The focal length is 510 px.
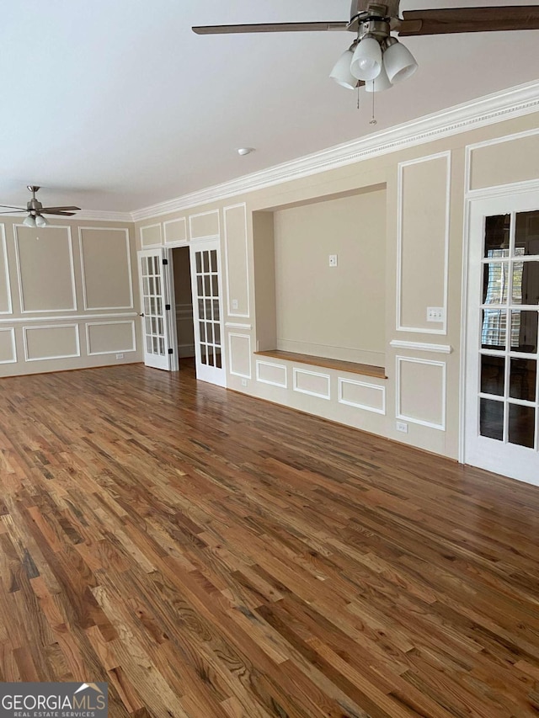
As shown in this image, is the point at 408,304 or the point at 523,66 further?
the point at 408,304

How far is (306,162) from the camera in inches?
203

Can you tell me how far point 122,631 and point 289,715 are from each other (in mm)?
821

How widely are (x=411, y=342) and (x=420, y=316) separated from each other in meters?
0.23

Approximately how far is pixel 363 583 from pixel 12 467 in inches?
122

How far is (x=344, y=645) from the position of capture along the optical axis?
205 cm

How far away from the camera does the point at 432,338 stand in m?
4.13

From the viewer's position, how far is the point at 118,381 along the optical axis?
305 inches

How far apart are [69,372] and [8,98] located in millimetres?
5947

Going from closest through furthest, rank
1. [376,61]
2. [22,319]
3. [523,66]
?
[376,61] → [523,66] → [22,319]

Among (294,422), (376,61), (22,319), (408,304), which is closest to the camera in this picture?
(376,61)

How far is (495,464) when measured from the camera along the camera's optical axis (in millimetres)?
3773

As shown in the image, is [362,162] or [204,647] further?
[362,162]

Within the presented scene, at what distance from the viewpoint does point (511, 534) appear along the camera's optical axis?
2895mm

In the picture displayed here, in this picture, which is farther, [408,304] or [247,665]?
[408,304]

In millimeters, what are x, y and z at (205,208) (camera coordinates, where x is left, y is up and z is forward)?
(883, 2094, 7027)

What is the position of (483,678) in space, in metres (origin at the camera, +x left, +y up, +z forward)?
(-0.79, -1.17, 1.86)

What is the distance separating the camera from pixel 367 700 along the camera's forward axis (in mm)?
1773

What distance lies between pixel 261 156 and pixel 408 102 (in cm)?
185

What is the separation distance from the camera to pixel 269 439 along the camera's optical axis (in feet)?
15.5

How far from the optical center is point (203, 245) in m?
7.21

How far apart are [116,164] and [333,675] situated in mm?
4934

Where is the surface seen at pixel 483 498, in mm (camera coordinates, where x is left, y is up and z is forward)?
(-1426, -930, 3365)
